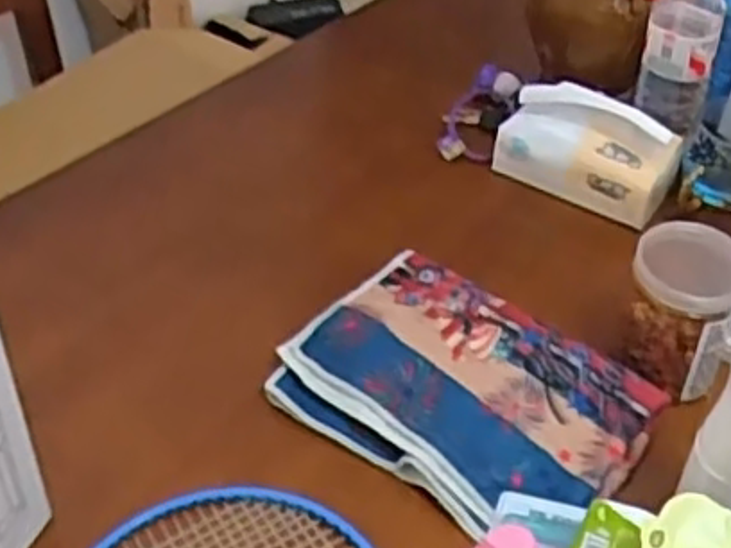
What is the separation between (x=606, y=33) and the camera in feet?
3.211

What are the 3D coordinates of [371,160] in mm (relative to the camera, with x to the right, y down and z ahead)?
(7, -111, 1002)

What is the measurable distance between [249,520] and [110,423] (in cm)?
14.3

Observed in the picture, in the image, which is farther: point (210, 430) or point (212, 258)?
point (212, 258)

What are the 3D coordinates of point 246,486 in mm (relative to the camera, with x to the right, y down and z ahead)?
(-80, 145, 740)

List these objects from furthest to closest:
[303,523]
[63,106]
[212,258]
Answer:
1. [63,106]
2. [212,258]
3. [303,523]

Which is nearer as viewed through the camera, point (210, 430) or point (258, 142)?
point (210, 430)

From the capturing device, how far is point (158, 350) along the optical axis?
0.857 metres

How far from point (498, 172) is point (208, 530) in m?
0.456

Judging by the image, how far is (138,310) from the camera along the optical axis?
0.871m

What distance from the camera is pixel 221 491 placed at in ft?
2.429

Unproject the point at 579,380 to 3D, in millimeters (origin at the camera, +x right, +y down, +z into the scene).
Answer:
(162, 80, 780)

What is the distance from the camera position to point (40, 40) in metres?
1.575

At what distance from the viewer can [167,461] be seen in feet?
2.548

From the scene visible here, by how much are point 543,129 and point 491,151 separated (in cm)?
7.3

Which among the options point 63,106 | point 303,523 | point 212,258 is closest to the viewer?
point 303,523

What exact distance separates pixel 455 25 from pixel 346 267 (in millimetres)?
409

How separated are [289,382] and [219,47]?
2.669ft

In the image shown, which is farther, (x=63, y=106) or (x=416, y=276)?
(x=63, y=106)

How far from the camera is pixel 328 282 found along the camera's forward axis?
0.920 m

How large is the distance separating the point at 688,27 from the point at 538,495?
0.490 m

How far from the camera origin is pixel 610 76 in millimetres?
1036

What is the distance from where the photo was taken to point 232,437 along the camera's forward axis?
0.795m
